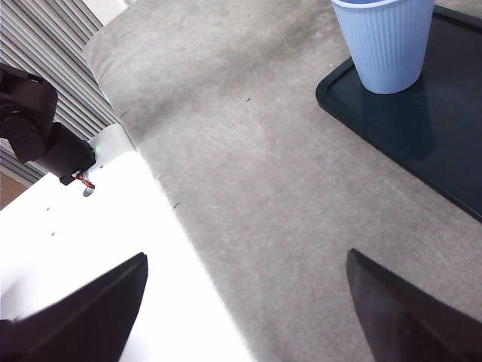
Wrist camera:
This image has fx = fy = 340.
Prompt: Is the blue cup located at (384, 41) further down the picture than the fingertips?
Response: No.

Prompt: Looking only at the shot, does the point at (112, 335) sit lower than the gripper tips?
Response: Yes.

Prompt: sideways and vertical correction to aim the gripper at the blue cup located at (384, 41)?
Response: I'd say 4.4 in right and 3.0 in up.

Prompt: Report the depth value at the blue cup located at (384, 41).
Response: That's 10.9 in.

